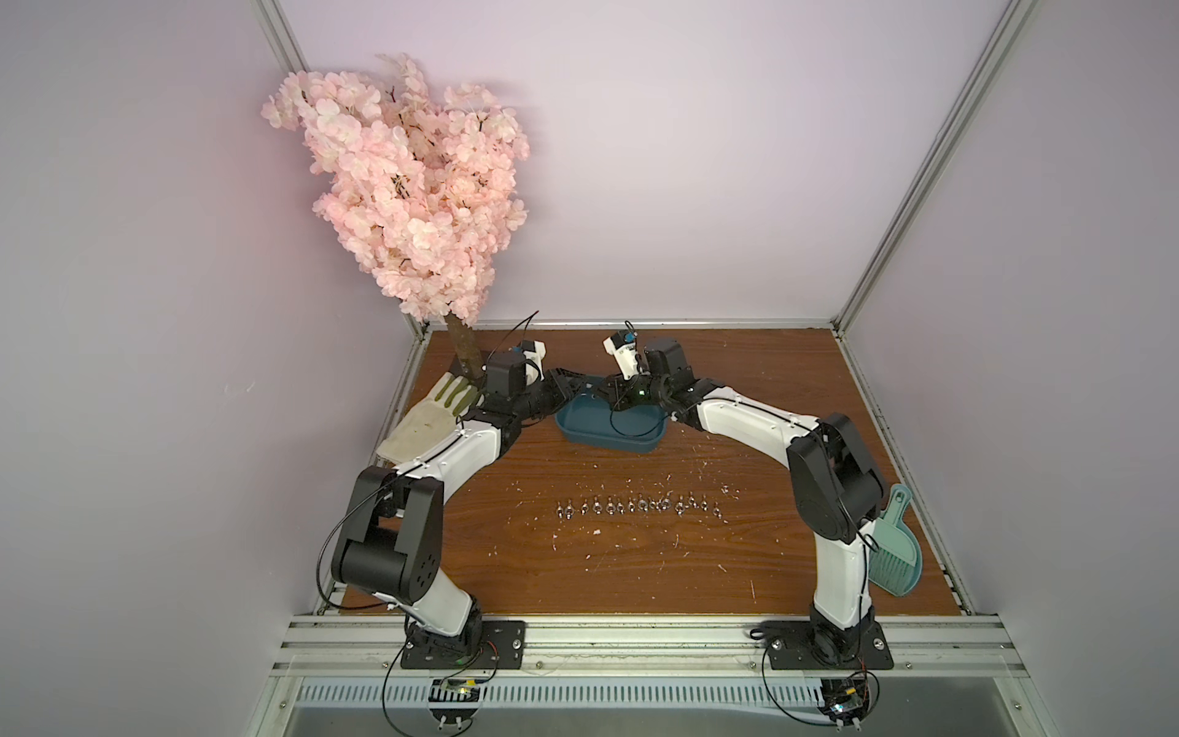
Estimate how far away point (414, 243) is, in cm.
63.5
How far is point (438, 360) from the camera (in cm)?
116.3
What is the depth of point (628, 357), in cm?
83.7
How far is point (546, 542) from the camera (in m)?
0.863
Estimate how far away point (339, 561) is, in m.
0.461
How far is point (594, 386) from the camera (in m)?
0.898
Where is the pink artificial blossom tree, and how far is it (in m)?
(426, 196), 0.730 m
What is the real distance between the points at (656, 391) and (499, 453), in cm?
28.7
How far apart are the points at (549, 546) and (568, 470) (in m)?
0.163
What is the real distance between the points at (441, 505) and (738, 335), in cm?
94.2
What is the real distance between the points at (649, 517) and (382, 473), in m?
0.553
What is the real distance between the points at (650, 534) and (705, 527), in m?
0.110
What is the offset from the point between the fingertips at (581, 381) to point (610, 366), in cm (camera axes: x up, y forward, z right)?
2.9, -5.0, 5.6
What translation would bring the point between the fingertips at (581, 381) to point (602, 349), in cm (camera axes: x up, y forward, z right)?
6.3, -4.2, 4.2
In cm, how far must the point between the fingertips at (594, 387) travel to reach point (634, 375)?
11.0
